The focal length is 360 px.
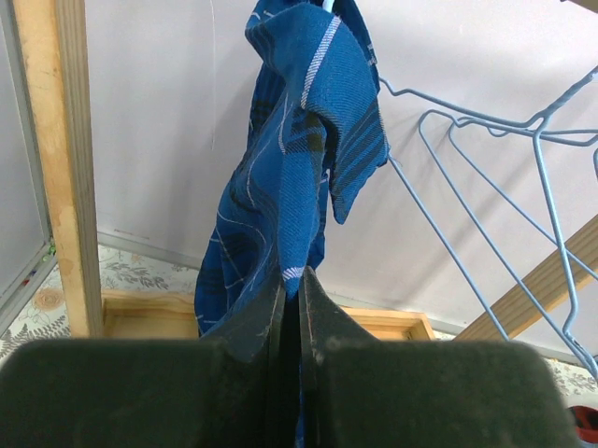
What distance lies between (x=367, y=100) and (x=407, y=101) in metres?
0.347

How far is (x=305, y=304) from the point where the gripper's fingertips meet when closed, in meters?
0.049

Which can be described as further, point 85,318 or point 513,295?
point 513,295

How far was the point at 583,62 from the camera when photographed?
16.54 inches

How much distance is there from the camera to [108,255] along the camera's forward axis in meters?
0.629

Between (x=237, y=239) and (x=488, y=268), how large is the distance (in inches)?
23.24

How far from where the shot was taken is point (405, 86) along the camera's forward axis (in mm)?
451

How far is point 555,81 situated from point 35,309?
2.489 feet

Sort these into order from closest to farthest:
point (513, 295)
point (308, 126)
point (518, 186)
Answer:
1. point (308, 126)
2. point (513, 295)
3. point (518, 186)

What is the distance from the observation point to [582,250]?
1.334 feet

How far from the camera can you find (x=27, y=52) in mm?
183

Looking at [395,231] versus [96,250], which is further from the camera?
[395,231]

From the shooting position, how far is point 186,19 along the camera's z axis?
0.414m

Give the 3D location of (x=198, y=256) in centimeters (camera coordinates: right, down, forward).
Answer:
(-19.4, 5.0, 68.4)

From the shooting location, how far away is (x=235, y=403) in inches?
1.74

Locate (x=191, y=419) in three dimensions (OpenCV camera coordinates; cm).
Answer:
(-0.9, 1.6, 3.0)

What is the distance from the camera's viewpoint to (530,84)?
440 millimetres

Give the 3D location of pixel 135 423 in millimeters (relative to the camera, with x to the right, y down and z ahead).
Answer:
(-14, 16, 30)

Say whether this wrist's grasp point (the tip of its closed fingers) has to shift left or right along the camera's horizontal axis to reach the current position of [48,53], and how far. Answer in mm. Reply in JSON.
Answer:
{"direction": "left", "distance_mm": 127}

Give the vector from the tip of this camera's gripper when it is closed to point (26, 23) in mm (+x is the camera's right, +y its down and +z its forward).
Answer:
(-130, -119, 25)

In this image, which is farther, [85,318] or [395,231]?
[395,231]

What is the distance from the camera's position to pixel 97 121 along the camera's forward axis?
509 mm

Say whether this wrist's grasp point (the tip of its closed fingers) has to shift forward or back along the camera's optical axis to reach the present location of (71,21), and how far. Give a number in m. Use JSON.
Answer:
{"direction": "forward", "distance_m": 0.041}

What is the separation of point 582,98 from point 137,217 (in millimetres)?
673

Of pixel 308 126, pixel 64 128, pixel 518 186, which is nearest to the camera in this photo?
pixel 308 126

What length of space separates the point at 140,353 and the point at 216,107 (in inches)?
19.44

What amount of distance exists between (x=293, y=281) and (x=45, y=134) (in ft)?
0.628
